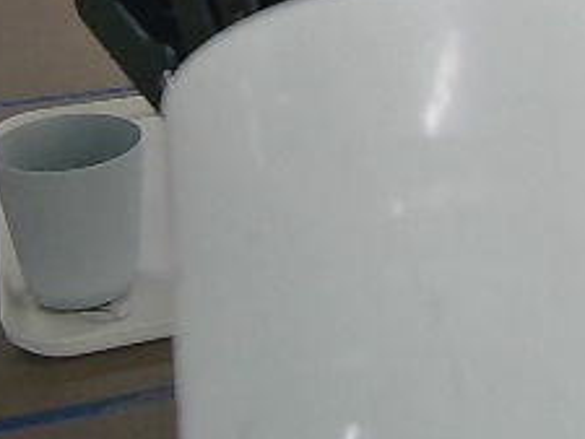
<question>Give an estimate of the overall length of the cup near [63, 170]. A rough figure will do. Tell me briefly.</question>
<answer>The actual length of the cup near [63, 170] is close to 10cm.</answer>
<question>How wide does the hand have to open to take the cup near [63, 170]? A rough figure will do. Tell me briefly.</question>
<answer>The real width of the cup near [63, 170] is roughly 6cm.</answer>
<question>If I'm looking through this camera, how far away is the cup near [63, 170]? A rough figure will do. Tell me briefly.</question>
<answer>From the viewpoint of this photo, the cup near [63, 170] is 63cm away.</answer>
